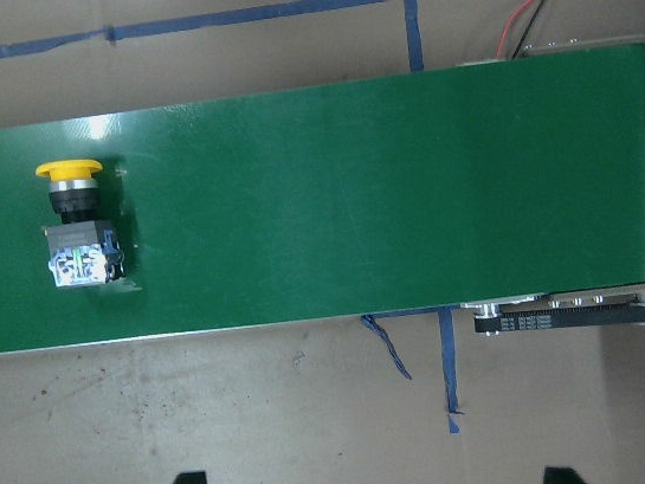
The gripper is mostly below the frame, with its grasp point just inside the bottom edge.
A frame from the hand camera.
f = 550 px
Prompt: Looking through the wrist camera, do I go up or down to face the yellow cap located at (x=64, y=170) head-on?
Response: Up

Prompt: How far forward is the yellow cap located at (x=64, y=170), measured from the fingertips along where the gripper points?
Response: 203 mm

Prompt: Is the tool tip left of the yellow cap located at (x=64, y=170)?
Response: Nope

